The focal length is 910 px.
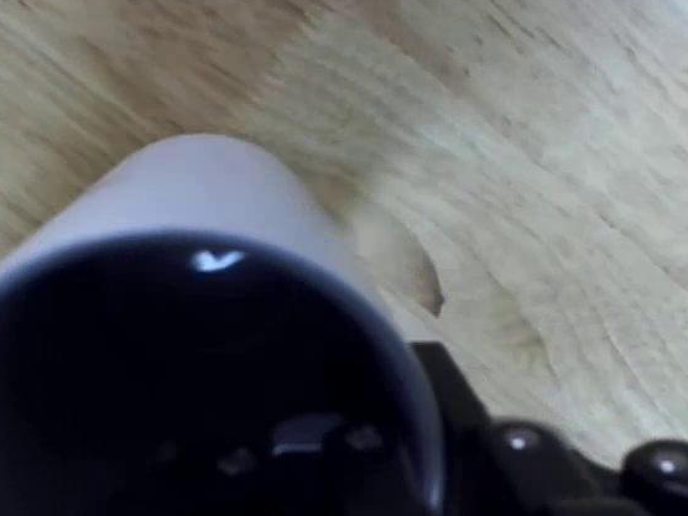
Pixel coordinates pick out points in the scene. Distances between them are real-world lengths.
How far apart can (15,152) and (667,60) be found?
179mm

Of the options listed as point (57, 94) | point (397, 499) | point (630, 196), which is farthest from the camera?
point (630, 196)

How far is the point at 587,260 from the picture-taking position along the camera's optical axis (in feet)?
0.883

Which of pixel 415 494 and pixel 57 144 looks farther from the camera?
pixel 57 144

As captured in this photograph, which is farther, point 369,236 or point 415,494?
point 369,236

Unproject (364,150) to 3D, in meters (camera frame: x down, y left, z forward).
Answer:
(-0.030, -0.005, 0.255)

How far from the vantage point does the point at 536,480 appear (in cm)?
12.1

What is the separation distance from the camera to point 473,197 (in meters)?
0.261

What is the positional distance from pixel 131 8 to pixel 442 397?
148 mm

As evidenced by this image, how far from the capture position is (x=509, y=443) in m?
0.130

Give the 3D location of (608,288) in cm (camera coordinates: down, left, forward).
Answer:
(0.9, -7.5, 27.2)

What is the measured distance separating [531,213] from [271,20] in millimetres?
90

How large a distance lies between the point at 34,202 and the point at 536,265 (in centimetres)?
14.4

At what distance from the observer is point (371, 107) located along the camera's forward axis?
0.252 meters

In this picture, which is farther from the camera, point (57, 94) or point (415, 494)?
point (57, 94)

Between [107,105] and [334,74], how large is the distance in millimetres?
63

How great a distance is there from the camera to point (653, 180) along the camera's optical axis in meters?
0.265

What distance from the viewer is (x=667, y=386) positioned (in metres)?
0.281

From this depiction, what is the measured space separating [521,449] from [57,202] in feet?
0.551

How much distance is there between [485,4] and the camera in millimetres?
249

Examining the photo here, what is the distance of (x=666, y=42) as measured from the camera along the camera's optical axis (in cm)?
25.5

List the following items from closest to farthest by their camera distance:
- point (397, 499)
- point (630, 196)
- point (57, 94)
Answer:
point (397, 499)
point (57, 94)
point (630, 196)

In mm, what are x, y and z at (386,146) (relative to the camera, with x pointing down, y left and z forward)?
(-31, -11, 256)
